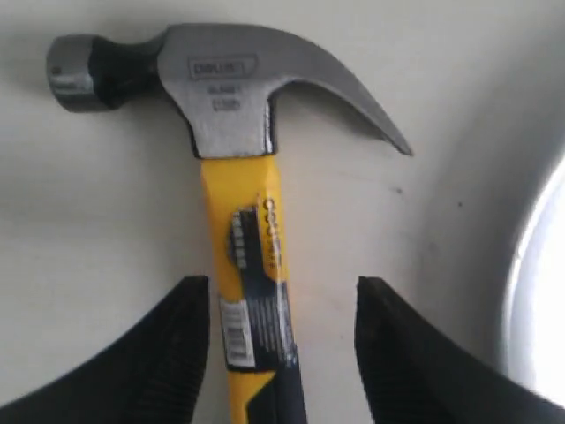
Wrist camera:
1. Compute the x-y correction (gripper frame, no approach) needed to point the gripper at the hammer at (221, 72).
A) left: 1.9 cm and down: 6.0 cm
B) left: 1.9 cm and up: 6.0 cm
B)
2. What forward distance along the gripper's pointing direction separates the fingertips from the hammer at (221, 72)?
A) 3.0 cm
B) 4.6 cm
A)
